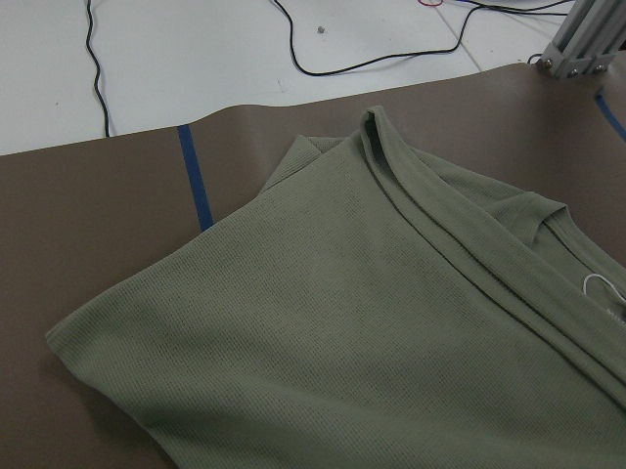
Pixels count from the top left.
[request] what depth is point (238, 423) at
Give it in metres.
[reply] 0.276 metres.
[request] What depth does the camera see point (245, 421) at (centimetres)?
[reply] 27.7 centimetres.
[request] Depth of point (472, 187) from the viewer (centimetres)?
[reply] 38.3 centimetres.
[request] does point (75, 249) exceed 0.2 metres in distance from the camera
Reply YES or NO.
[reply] YES.
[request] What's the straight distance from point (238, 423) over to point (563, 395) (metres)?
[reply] 0.211 metres.
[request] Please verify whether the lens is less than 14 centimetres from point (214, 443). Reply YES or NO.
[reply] NO.
